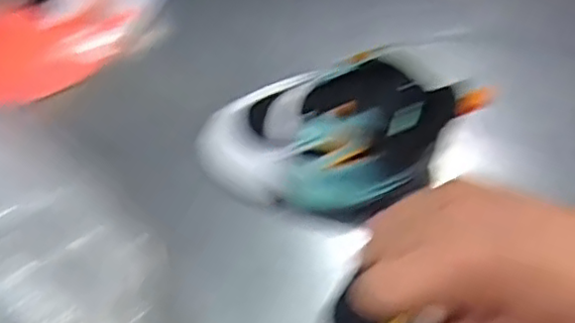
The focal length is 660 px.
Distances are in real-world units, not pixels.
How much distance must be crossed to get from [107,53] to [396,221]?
35.4 centimetres

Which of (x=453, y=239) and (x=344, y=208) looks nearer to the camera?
(x=453, y=239)

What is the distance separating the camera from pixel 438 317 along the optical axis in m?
0.265

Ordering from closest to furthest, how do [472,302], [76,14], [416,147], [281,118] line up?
[472,302] → [416,147] → [281,118] → [76,14]

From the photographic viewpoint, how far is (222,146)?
0.483 meters

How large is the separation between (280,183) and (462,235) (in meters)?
0.205

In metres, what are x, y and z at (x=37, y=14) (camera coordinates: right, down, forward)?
(-0.202, -0.120, 0.553)

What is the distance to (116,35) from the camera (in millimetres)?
564

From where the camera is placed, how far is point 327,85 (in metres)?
0.472

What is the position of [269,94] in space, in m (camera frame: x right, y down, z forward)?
(-0.013, -0.052, 0.512)

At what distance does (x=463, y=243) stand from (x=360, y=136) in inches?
6.44

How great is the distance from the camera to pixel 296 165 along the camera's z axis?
0.451 m

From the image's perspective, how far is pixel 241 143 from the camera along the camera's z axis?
475 millimetres

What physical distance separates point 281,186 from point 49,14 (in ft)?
0.833

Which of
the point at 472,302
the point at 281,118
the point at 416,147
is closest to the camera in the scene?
the point at 472,302

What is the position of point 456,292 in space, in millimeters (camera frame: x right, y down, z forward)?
(69, 53, 264)

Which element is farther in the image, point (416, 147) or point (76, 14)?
point (76, 14)

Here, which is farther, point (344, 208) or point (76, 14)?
point (76, 14)

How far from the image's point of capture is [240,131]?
48.3 centimetres

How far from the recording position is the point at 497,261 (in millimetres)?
267

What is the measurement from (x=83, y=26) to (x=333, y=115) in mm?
250

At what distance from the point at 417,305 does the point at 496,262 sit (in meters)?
0.037

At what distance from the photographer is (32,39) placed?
551 mm
